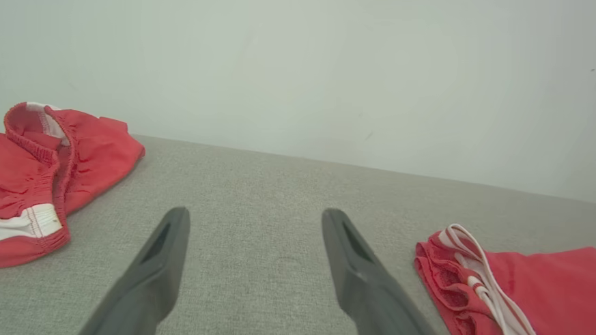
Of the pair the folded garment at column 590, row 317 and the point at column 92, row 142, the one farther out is the point at column 92, row 142.
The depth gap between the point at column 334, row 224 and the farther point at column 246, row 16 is 465 mm.
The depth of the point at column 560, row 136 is 760 mm.
